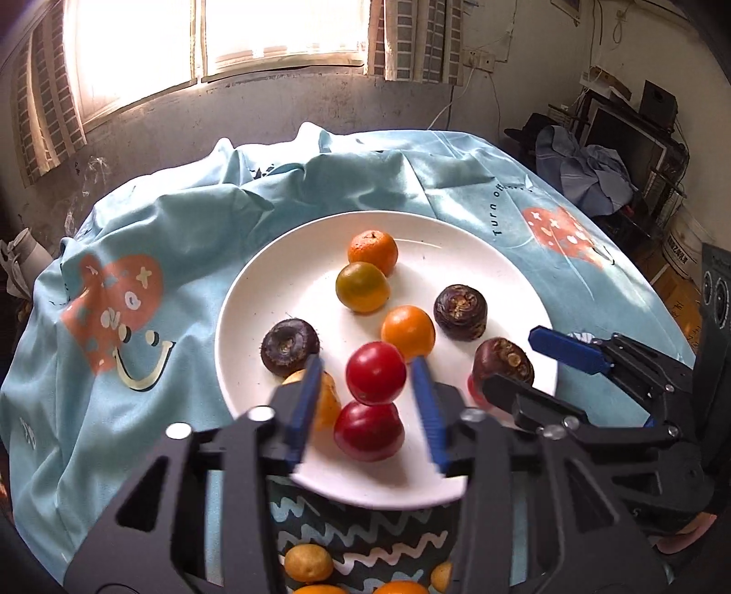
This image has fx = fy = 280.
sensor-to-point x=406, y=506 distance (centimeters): 11.0
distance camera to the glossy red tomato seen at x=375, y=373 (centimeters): 10.8
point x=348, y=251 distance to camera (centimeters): 24.4
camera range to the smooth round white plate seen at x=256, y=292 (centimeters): 21.4
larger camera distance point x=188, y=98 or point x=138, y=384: point x=188, y=98
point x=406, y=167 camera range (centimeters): 34.5
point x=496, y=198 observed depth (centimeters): 34.4
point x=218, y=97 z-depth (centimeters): 65.6
